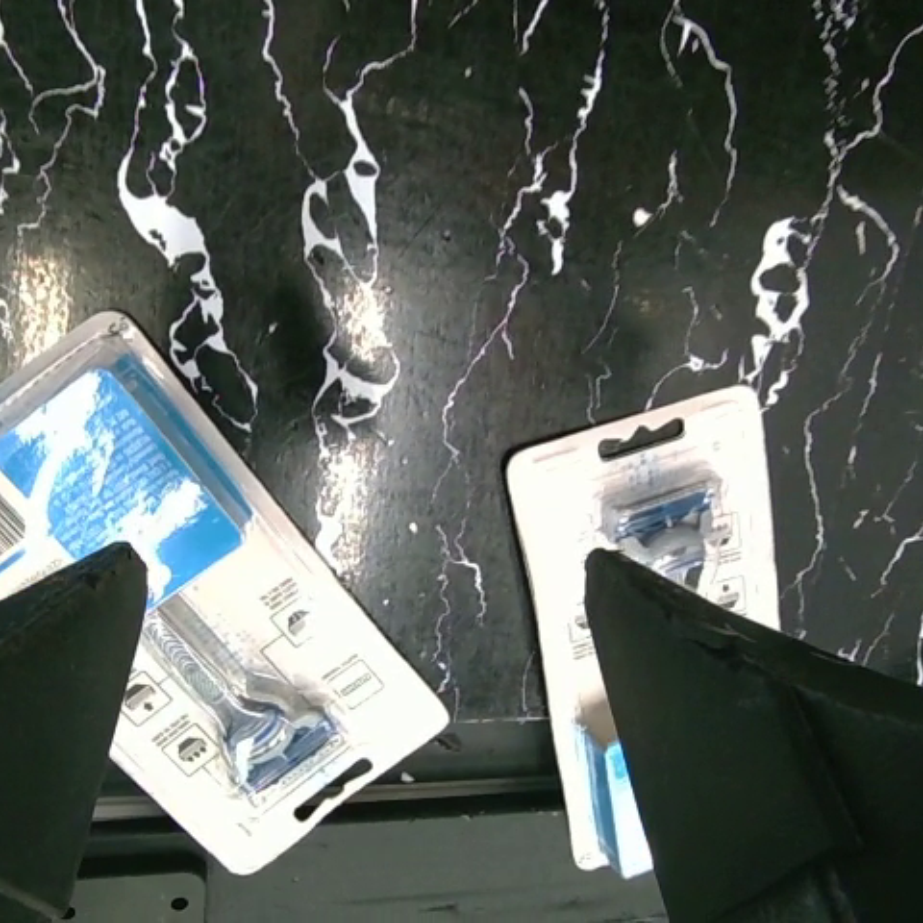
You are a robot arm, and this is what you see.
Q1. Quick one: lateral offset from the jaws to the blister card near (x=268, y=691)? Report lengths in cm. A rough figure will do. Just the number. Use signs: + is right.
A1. -4

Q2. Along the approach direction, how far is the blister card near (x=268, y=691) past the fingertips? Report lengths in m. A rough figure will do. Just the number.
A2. 0.03

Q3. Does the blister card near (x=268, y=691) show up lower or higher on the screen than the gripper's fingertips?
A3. lower

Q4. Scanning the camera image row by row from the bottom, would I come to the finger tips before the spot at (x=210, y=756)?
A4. no

